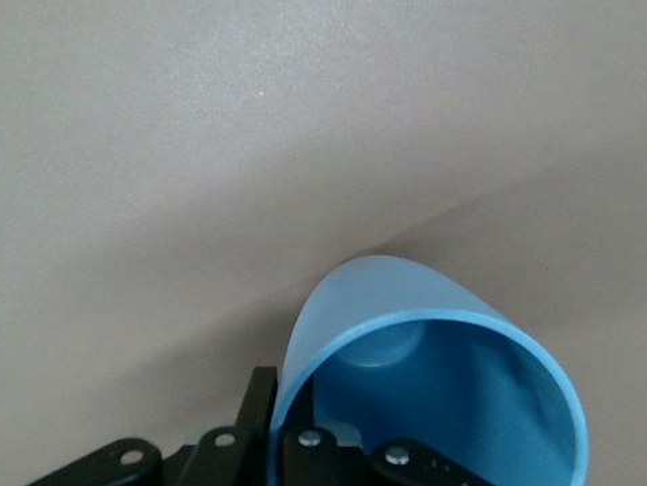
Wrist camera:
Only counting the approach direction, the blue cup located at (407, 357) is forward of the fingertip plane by 5.9 centimetres.
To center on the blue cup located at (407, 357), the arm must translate right.
